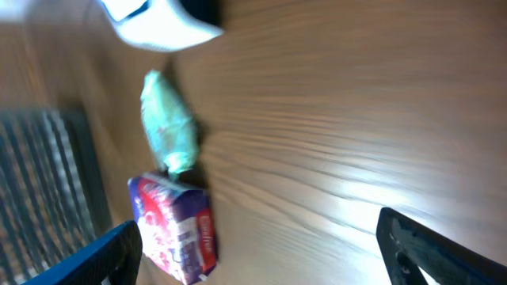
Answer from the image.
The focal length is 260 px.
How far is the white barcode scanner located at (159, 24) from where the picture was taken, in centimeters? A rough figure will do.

approximately 22 cm

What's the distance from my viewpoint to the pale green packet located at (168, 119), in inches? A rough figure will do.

approximately 12 in

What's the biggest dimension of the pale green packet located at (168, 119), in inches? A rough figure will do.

approximately 5 in

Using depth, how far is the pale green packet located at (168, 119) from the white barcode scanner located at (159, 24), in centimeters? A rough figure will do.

approximately 12 cm

